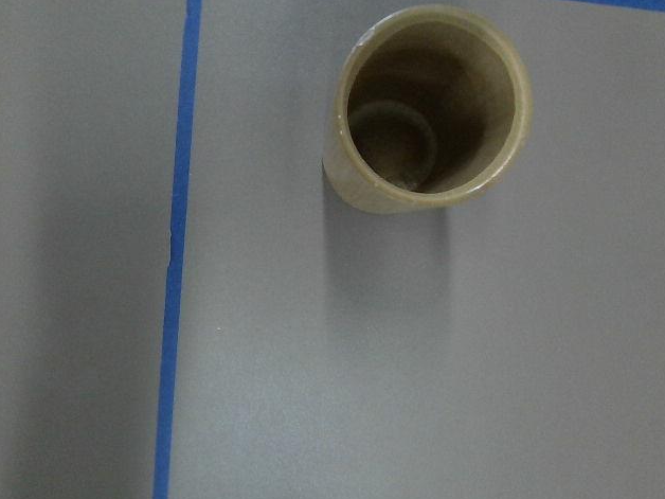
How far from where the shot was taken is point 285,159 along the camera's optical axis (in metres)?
0.33

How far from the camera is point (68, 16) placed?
311 millimetres

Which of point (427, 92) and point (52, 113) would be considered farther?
point (52, 113)

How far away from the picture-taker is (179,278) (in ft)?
1.07

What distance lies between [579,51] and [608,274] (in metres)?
0.15

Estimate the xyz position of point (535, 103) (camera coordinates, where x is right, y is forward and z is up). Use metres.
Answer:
(0.138, 0.332, 0.099)

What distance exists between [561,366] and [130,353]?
29.7 centimetres

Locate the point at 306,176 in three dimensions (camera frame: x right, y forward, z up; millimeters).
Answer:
(-17, 326, 49)

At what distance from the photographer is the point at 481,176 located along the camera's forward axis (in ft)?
0.67

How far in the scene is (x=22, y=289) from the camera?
32.0cm

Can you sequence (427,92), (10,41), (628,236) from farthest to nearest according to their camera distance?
(628,236) > (10,41) > (427,92)

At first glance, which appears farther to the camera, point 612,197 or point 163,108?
point 612,197

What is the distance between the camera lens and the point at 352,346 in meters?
0.34

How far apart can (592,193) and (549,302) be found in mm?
81

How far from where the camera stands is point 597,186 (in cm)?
33.8

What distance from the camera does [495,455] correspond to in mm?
346

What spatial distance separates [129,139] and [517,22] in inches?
10.57

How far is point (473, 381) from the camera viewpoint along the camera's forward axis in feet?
1.12

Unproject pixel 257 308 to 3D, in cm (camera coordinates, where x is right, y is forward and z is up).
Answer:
(-5.0, 33.0, -4.0)

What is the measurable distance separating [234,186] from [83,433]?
194 mm

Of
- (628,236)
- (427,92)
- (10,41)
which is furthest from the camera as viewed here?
(628,236)

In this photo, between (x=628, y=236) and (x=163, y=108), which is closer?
(x=163, y=108)

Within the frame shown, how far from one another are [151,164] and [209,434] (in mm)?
185
